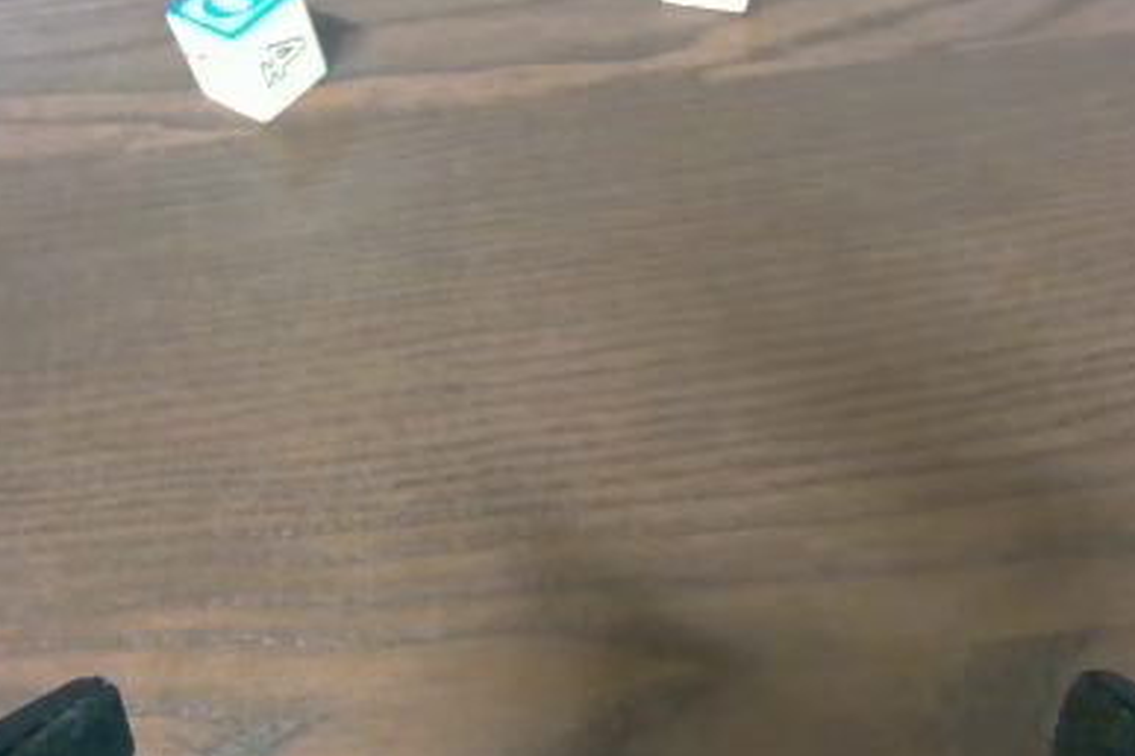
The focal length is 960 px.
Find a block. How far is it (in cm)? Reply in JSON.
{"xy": [239, 19], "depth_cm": 27.5}
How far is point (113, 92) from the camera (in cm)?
30.8
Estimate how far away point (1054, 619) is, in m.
0.194
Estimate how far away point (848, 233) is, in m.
0.253
